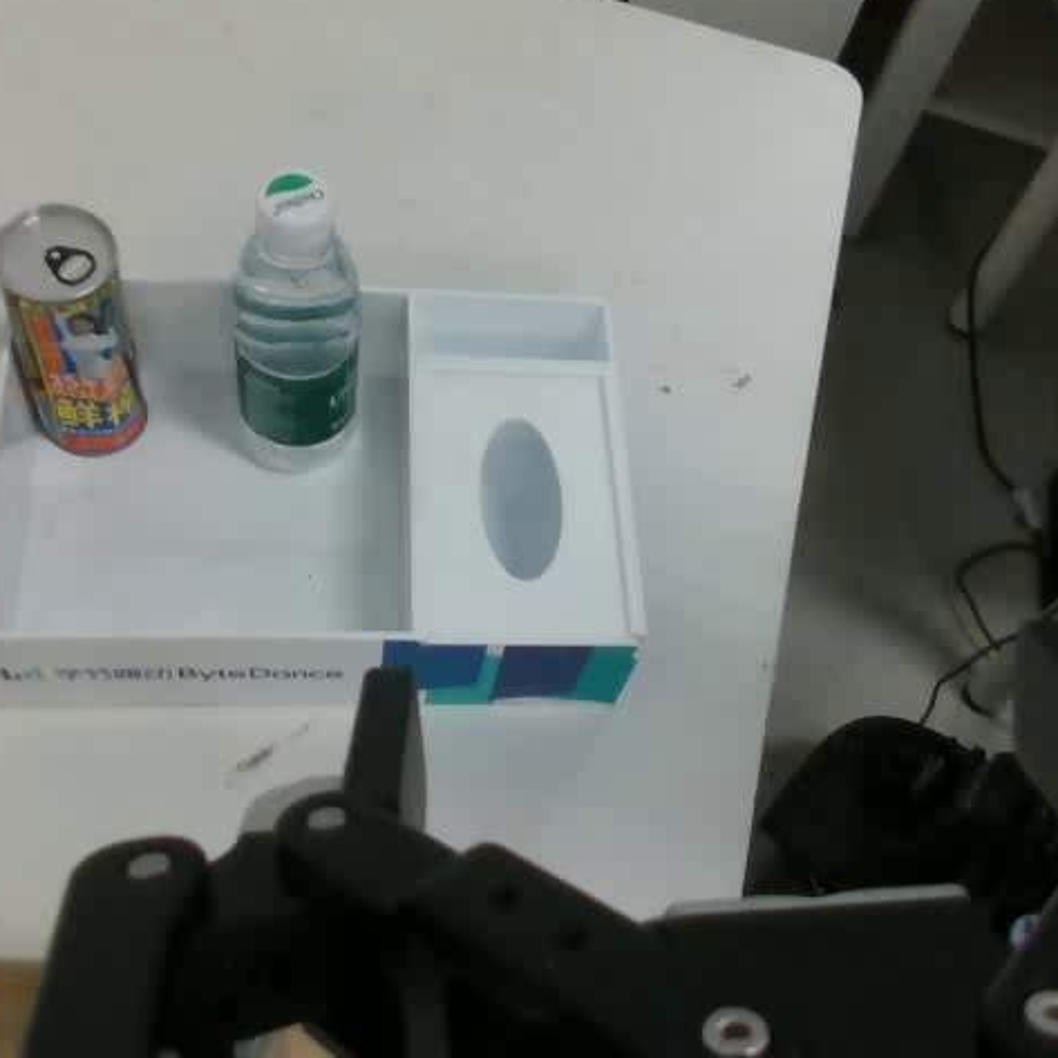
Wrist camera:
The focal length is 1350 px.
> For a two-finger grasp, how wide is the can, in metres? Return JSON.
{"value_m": 0.051}
